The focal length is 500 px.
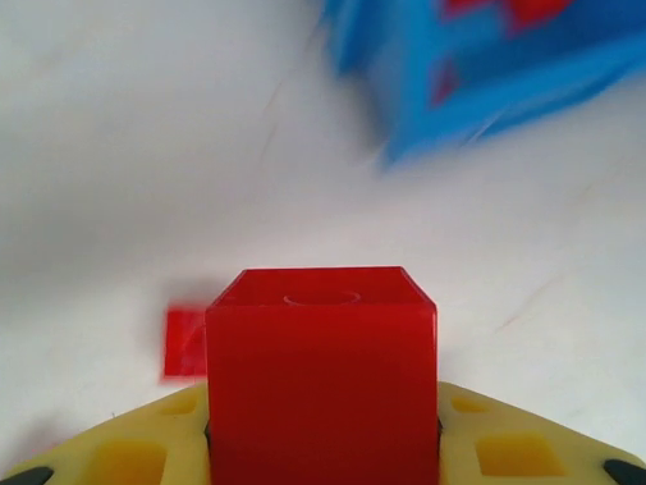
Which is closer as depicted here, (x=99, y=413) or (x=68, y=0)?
(x=99, y=413)

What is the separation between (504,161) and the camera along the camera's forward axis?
10.36 inches

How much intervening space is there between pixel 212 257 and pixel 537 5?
8.33 inches

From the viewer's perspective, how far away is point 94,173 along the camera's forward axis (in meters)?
0.238

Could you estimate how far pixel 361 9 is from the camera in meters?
0.190

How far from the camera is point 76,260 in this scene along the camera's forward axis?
231mm

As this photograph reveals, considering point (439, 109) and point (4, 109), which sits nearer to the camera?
point (439, 109)

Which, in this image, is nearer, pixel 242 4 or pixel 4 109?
pixel 4 109

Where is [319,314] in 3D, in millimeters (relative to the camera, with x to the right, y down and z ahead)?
(-1, 10, 69)

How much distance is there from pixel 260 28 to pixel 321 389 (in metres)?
0.234

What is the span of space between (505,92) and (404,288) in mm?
161

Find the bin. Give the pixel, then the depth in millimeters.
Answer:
(421, 110), 187 millimeters

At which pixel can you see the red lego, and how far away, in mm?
(321, 403), 70 mm

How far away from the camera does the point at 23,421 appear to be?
0.713ft

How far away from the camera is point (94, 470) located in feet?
0.209

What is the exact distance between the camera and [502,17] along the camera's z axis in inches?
10.75

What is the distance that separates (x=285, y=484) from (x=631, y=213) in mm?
264

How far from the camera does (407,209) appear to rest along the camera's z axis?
0.253 m

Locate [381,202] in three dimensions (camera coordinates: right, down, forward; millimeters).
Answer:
(29, -20, 252)
